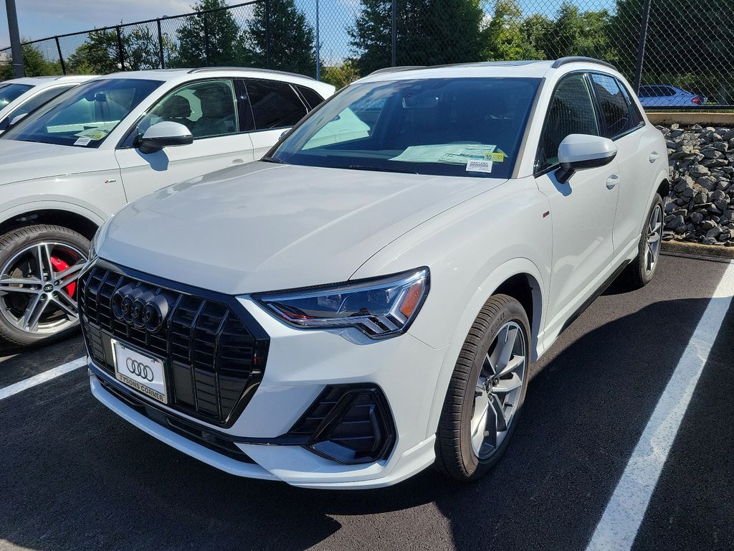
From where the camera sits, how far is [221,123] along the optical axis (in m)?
4.91

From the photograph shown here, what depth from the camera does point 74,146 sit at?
4141mm

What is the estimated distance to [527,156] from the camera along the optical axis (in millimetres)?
2750

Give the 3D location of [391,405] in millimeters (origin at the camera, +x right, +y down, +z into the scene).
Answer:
(80, 422, 1925)

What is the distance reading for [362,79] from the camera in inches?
156

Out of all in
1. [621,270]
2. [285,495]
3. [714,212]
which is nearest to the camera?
[285,495]

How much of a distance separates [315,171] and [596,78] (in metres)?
2.06

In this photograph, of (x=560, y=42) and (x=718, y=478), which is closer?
(x=718, y=478)

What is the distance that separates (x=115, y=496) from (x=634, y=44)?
8.50 meters

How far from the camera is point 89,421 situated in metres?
3.05

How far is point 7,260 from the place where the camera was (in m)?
3.61

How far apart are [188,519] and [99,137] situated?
2939mm

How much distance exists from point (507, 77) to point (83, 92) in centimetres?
360

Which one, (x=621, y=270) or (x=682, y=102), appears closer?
(x=621, y=270)

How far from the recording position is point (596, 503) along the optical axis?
94.5 inches

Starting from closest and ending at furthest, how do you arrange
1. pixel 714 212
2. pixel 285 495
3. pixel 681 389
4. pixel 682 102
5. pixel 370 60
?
pixel 285 495 < pixel 681 389 < pixel 714 212 < pixel 682 102 < pixel 370 60

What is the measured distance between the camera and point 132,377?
225 cm

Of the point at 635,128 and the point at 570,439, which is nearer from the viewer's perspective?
the point at 570,439

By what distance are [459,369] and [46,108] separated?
444 cm

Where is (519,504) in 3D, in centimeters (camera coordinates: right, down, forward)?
(62, 92, 240)

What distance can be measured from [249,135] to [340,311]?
3.49 metres

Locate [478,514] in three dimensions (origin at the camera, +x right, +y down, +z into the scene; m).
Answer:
(0.44, 0.94, 2.35)

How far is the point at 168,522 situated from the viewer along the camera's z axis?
91.4 inches
